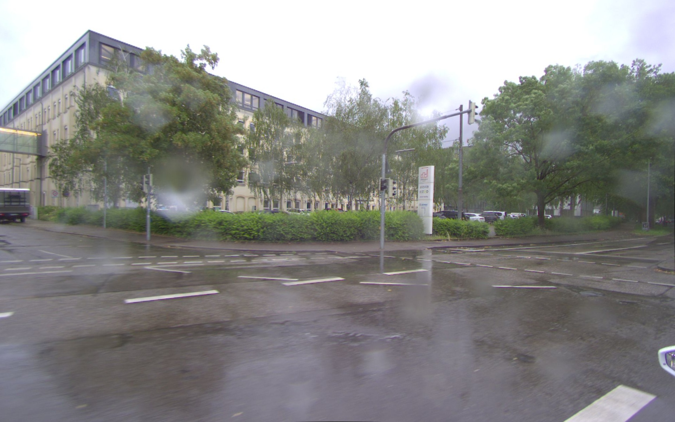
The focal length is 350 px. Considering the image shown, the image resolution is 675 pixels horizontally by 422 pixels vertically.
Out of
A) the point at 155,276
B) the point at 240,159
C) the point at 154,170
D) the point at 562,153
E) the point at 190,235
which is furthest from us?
the point at 562,153

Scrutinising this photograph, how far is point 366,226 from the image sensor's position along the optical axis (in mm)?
17786

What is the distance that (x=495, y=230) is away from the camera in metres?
24.9

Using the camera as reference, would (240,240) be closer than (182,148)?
Yes

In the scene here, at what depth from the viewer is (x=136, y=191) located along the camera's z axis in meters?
28.3

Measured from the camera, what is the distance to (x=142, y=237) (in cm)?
1766

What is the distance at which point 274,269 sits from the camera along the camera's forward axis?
15.9m

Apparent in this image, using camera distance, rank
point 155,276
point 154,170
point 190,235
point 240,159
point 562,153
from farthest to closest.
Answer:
1. point 562,153
2. point 240,159
3. point 154,170
4. point 155,276
5. point 190,235

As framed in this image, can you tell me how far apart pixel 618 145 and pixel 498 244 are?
10.0m

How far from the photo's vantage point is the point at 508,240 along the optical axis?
2085 centimetres

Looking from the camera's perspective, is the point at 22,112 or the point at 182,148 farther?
the point at 22,112

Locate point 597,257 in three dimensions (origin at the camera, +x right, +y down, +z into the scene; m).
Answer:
(9.36, 1.53, 12.58)

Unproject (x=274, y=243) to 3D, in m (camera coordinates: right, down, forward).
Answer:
(-2.95, 1.27, 15.50)

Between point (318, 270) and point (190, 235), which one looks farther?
point (190, 235)

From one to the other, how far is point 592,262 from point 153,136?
19.1 m

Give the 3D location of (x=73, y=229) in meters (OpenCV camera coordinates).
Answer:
(-17.02, 0.97, 22.12)

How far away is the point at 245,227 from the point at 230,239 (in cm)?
86

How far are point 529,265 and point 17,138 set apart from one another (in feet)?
198

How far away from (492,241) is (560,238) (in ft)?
26.4

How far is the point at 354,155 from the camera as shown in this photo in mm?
26595

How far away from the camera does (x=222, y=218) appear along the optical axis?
53.7ft

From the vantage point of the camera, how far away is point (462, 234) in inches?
849

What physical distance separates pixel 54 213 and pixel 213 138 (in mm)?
29593
